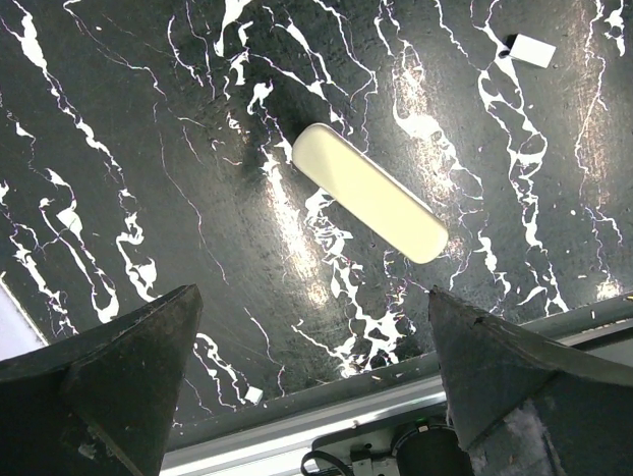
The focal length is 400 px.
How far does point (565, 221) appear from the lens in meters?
0.282

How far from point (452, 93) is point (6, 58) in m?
0.272

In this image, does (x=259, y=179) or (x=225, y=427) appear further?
(x=225, y=427)

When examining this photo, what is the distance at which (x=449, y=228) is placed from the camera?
0.925 ft

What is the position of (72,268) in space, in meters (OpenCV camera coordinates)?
(-0.178, 0.022, 0.287)

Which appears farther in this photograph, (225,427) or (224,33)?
(225,427)

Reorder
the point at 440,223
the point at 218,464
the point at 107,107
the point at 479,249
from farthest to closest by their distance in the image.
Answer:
the point at 218,464 > the point at 479,249 > the point at 107,107 > the point at 440,223

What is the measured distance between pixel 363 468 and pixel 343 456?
0.024 metres

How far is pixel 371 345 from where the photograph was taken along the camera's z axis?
1.037ft

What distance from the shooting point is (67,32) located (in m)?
0.234

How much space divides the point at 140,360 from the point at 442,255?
0.234 meters

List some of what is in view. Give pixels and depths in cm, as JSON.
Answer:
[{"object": "pale cream rounded bar", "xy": [368, 193], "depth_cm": 22.3}]

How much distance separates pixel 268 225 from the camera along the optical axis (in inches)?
10.97

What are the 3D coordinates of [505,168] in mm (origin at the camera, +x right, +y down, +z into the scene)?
(128, -47, 267)

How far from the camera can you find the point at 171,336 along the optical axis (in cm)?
12.2

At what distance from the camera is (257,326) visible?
1.010 ft

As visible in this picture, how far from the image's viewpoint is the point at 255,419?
360 millimetres

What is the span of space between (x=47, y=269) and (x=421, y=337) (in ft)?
0.944
